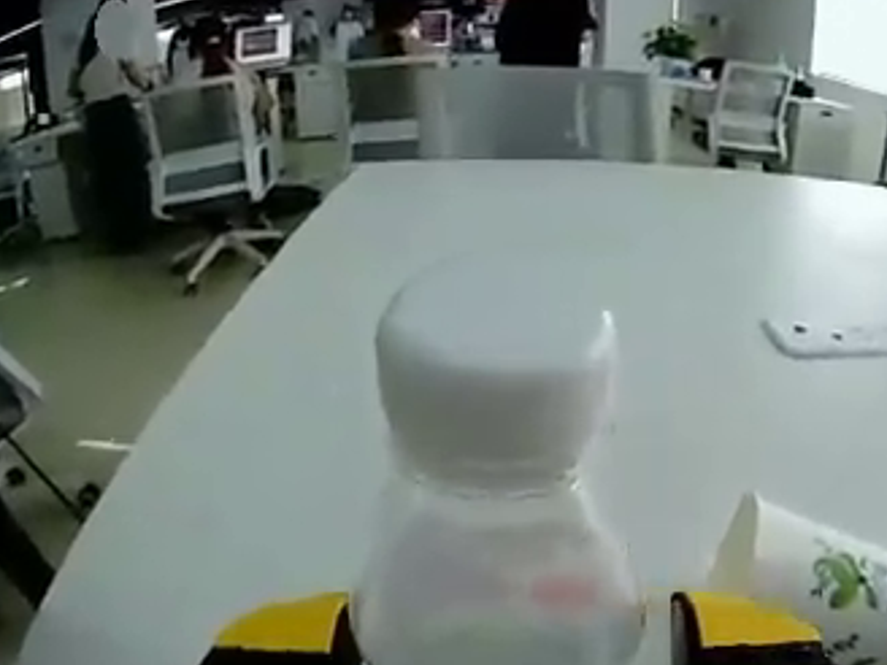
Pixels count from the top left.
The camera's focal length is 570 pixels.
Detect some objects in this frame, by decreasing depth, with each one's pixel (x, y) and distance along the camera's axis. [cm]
- green potted plant: [674, 47], 311.0 cm
- office chair: [747, 120], 286.9 cm
- computer monitor: [434, 25], 283.4 cm
- computer monitor: [258, 44], 264.6 cm
- office chair: [390, 106], 222.4 cm
- office chair: [212, 155], 201.9 cm
- office chair: [501, 112], 93.2 cm

